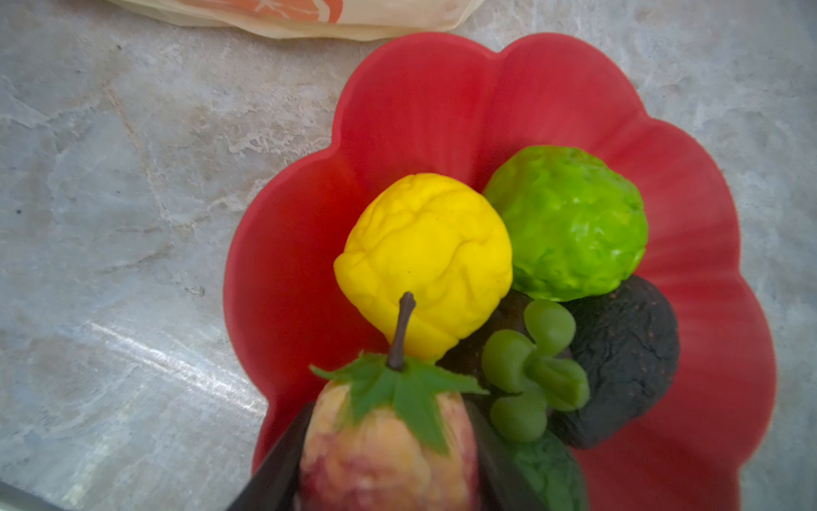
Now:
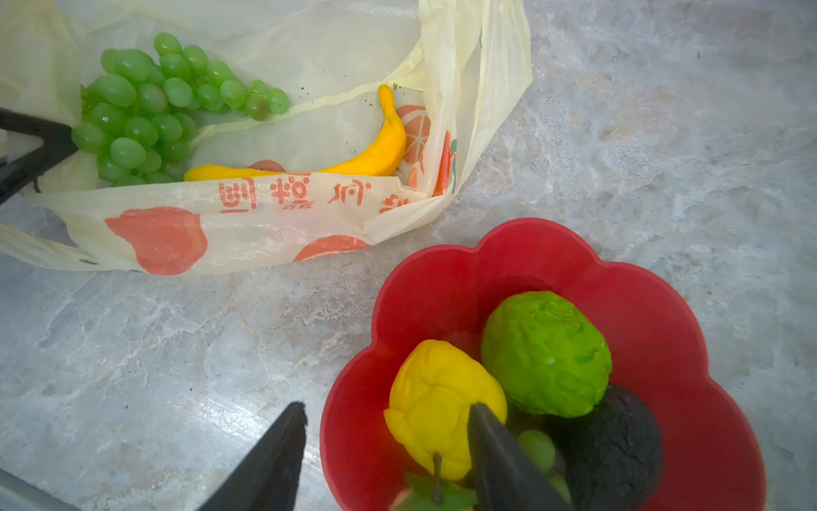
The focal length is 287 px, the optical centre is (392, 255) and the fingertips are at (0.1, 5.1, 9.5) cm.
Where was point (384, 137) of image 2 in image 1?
out of view
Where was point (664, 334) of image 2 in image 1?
[697, 221]
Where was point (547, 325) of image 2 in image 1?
[586, 163]
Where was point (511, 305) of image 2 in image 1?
[529, 151]
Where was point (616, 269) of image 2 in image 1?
[660, 129]
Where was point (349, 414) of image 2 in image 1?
[281, 253]
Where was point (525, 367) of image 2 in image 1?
[552, 212]
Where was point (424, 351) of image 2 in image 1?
[407, 179]
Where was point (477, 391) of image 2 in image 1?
[484, 228]
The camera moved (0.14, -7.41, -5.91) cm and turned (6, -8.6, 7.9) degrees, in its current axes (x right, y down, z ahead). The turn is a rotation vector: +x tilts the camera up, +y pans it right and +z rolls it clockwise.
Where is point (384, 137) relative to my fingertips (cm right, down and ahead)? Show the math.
In image 1: out of view, so can't triangulate
Depth ≈ 24.1 cm
Right of the camera ≈ -0.7 cm
Down from the camera ≈ -9.3 cm
From the fingertips = (right, down, depth) − fingertips = (-0.7, -9.3, 24.1) − (0.1, 5.1, 9.5) = (-0.8, -14.4, 14.6) cm
Would closing now pinch that exact spot? no
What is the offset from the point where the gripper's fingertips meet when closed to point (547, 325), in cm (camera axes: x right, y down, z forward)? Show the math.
In image 1: (586, 163)
Lens distortion: small
With the camera's turn undone = (586, 163) rotated by (-6, 8.6, -7.9) degrees = (633, 156)
Shift in y = 156 − 325 = -169 px
Pixels from centre = 156 − 255 = -99 px
Depth = (focal length × move down − pixels from centre × move ahead) ÷ shift = (287 × (-7.41) − (-99) × (-5.91)) ÷ (-169) = (-2126.67 − 585.09) ÷ (-169) = -2711.76 ÷ (-169) = 16.0 cm
Right of the camera ≈ 8.6 cm
Down from the camera ≈ 3.7 cm
From the fingertips = (right, down, depth) − fingertips = (8.6, 3.7, 16.0) − (0.1, 5.1, 9.5) = (8.5, -1.4, 6.5) cm
Would closing now pinch that exact spot? no
